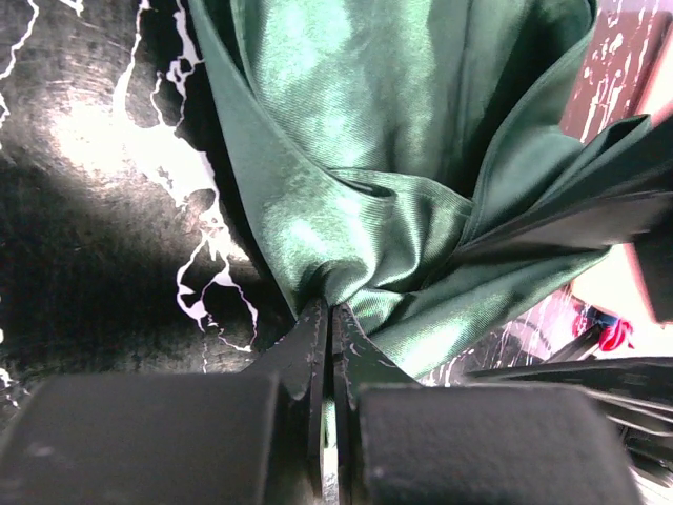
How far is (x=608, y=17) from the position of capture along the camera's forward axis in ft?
0.897

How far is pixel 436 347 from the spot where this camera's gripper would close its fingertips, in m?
0.051

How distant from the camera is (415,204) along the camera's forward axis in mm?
169

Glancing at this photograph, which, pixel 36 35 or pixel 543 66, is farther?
pixel 543 66

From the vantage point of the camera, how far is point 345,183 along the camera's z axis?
0.145 metres

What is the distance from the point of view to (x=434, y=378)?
3.11 inches

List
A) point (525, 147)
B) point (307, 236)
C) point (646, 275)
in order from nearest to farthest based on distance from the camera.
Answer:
point (307, 236) → point (646, 275) → point (525, 147)

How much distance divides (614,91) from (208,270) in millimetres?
361

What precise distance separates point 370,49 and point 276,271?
0.081 meters

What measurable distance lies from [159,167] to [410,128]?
0.333 ft

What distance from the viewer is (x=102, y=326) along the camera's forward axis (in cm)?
10.4

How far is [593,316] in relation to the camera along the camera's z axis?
0.538m

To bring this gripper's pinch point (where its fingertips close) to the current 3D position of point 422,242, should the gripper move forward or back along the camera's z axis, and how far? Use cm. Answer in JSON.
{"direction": "forward", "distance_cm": 2.4}

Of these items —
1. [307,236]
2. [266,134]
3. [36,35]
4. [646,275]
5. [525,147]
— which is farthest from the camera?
[525,147]

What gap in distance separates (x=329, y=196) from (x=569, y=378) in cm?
10.6

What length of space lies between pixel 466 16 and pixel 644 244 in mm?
119

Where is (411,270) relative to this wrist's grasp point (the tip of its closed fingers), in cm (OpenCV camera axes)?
(3.3, -1.3, 2.2)

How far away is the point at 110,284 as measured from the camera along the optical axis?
0.335ft

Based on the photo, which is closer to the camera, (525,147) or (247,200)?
(247,200)

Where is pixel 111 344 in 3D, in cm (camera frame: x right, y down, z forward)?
(-5.9, 2.3, 10.7)

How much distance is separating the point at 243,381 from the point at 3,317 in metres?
0.079

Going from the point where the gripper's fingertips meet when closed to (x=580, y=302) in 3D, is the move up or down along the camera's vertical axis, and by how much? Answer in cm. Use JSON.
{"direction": "down", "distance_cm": 3.3}

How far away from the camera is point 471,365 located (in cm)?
28.6

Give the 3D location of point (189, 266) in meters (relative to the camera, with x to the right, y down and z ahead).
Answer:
(-0.042, 0.003, 0.116)

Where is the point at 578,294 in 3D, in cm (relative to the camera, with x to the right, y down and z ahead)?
(23.9, 3.7, 40.3)

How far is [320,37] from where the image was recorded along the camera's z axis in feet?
0.407
